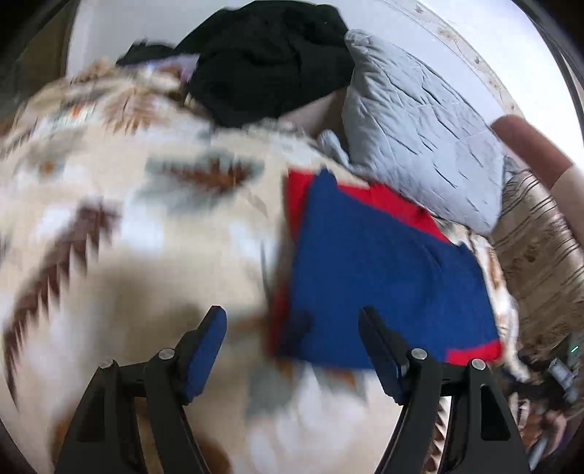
1. What distance separates point (307, 236) from the camera? A rough figure will do. Reply in plain English.
Looks like 213 mm.
2. Would you say point (229, 251) or the grey quilted pillow at (419, 138) is farther from the camera? Reply in plain English.
The grey quilted pillow at (419, 138) lies farther out.
3. Find the distance between point (288, 259) and the camera. A rough figure will do. Reply in plain English.
214 mm from the camera.
4. What is the true 3D distance from the grey quilted pillow at (419, 138) to point (272, 217)? A rough figure will do. Reply in plain English.
323 mm or so.
5. Find which of point (272, 217) and point (126, 292) lies farther from the camera. Reply in plain English.
Point (272, 217) is the more distant one.
6. Point (226, 178) vs point (270, 87), which is nearer the lens? Reply in plain English.
Point (226, 178) is closer.
7. Roughly how far is point (288, 259) from point (307, 236) in the actual scene? A rough figure will do. Reply in plain English.
approx 29 mm
